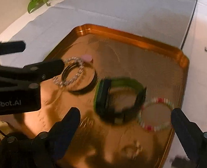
Input: From where this photo was taken, how far away is the copper tray @ (166, 47)? Reply in plain English.
Output: 8.4 inches.
Input: Which of the spot at pixel (71, 128) and the spot at pixel (138, 107) is at the greater distance from the camera? Reply in plain English.
Output: It's the spot at pixel (138, 107).
Input: Checking: how far is the spot at pixel (154, 107) from my camera right now? Reply in plain English.
Output: The camera is 6.7 inches from the spot at pixel (154, 107).
Input: Please report the distance between the lens and the spot at pixel (85, 31). Reply in plain English.
Output: It's roughly 11.1 inches from the lens.
Input: How far away does the spot at pixel (180, 99) sit from the point where this was shot? Reply in plain English.
Output: Approximately 6.2 inches.
Input: What's the range from the camera to the spot at pixel (94, 22)? Reply in plain English.
Output: The depth is 12.0 inches.
Input: The spot at pixel (186, 34) is how far from the camera? Reply in plain English.
Output: 9.5 inches.
